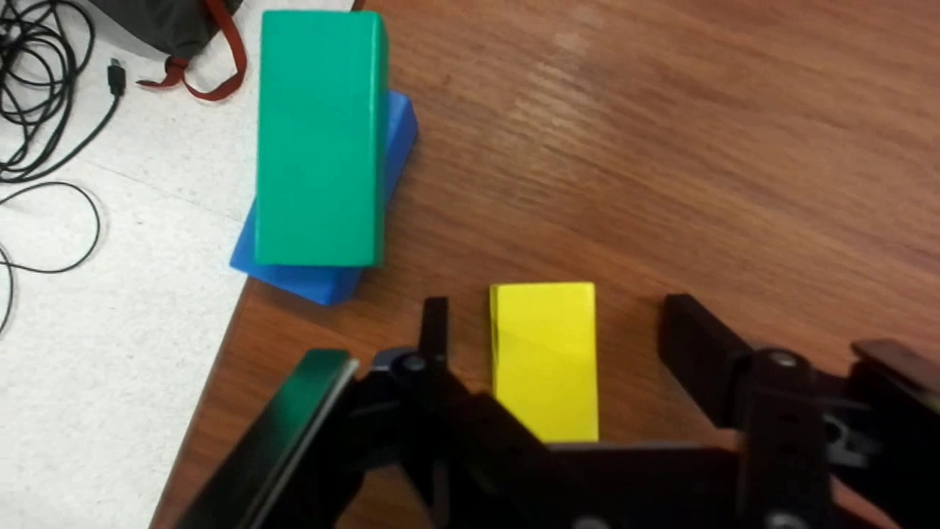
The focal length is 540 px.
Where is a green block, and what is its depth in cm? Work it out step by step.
Pixel: (324, 48)
Edges: (258, 136), (385, 140)
Apparent span = sqrt((385 - 258)**2 + (140 - 136)**2) = 127 px
Real span ~ 3.0 cm
Distance = focal length * real span / apparent span = 540 * 3.0 / 127 = 12.8 cm
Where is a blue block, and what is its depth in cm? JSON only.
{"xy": [324, 285], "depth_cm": 14.3}
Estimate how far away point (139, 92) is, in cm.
93.8
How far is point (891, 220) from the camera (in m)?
0.17
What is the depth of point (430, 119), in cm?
17.5
